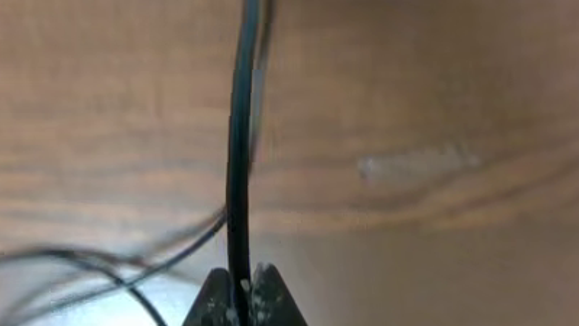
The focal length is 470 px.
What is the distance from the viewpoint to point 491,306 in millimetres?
342

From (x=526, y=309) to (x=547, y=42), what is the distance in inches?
7.17

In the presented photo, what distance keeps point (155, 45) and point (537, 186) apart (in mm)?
274

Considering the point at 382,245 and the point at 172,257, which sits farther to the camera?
the point at 382,245

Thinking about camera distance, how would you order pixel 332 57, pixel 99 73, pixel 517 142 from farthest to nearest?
pixel 517 142 > pixel 332 57 > pixel 99 73

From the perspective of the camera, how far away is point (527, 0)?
0.332m

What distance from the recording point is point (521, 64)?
0.334 meters

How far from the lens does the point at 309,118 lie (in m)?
0.313

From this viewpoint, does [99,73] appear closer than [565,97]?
Yes

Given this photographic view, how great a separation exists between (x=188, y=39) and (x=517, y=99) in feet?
0.736

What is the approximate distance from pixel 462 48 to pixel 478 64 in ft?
0.050

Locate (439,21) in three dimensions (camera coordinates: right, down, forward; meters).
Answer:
(0.099, -0.095, 0.323)

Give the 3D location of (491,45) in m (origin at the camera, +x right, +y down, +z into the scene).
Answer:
(0.134, -0.079, 0.330)

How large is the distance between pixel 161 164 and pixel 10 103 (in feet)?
0.343

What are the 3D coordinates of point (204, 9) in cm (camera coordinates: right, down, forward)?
(-5.5, -10.0, 29.7)

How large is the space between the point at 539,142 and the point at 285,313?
31.5cm

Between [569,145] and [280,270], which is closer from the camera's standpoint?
[280,270]

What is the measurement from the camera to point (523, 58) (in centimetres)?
33.4

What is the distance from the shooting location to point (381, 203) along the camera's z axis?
32.5 centimetres

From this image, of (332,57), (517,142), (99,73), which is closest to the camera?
(99,73)

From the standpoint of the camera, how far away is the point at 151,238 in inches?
11.86

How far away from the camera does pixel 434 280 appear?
13.16 inches

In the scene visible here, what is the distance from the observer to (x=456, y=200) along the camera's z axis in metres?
0.333
